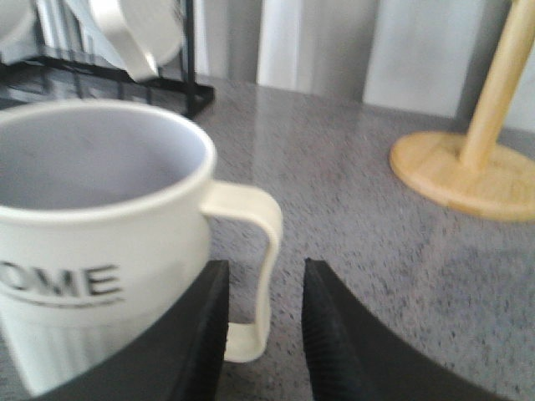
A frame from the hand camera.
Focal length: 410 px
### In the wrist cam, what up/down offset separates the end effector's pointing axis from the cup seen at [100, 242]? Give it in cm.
Viewed through the wrist-mounted camera, the cup seen at [100, 242] is displaced vertically from the gripper's boresight by 1.9 centimetres up.

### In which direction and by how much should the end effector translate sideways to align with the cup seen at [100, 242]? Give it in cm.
The side offset from the fingertips to the cup seen at [100, 242] works out to 4.6 centimetres to the left.

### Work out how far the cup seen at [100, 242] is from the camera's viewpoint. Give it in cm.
Relative to the camera, the cup seen at [100, 242] sits at a depth of 11.0 centimetres.

